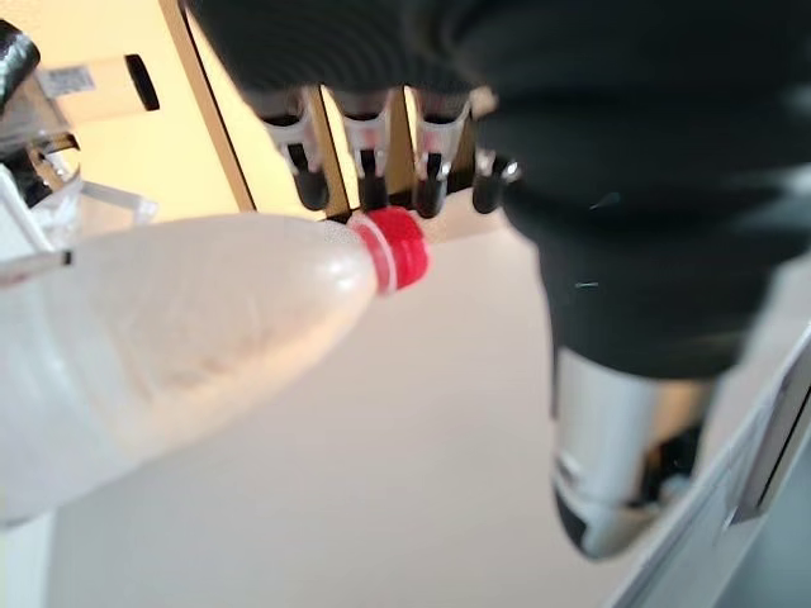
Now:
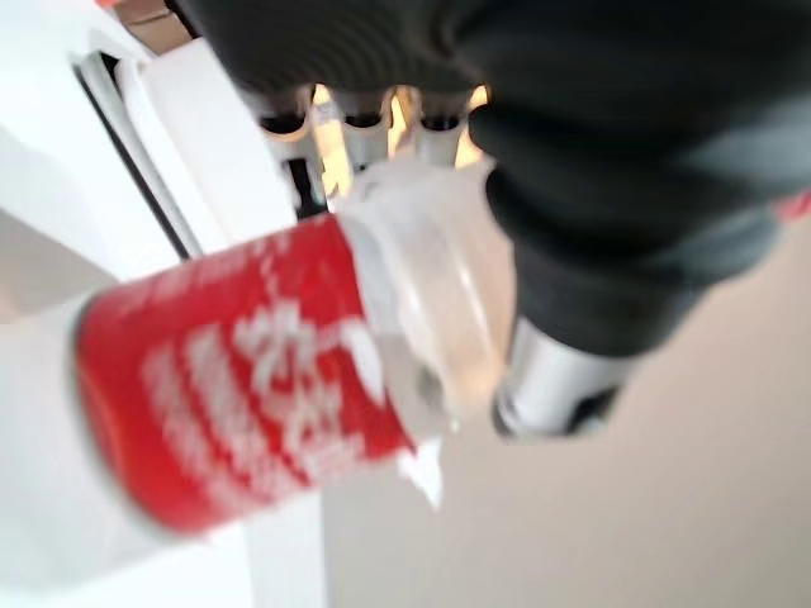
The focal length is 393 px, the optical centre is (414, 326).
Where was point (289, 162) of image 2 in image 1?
on the gripper
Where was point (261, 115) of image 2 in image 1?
on the gripper
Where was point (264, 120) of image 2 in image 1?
on the gripper
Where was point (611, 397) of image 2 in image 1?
on the gripper
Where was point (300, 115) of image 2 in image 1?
on the gripper
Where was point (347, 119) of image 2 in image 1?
on the gripper
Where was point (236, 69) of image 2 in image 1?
on the gripper
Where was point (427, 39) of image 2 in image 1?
on the gripper
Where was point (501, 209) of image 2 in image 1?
on the gripper
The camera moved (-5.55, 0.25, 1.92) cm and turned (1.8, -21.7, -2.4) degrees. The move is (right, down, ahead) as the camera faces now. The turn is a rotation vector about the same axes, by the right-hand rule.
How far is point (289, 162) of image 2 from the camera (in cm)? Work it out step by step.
Same point in image 1: it moves with the camera, so can't triangulate
Depth by eye ≈ 13.8 cm
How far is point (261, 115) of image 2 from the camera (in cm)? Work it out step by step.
Same point in image 1: it moves with the camera, so can't triangulate
Depth by eye ≈ 11.3 cm
